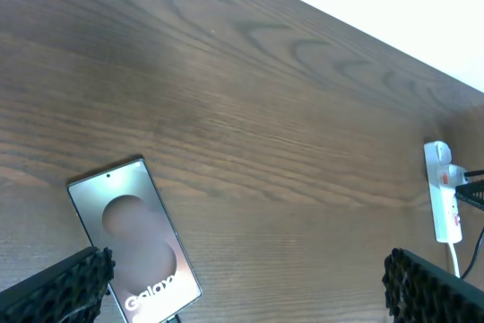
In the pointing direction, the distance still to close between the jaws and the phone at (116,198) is 17.3 cm.
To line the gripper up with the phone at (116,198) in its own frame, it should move 13.2 cm left and 8.8 cm down.
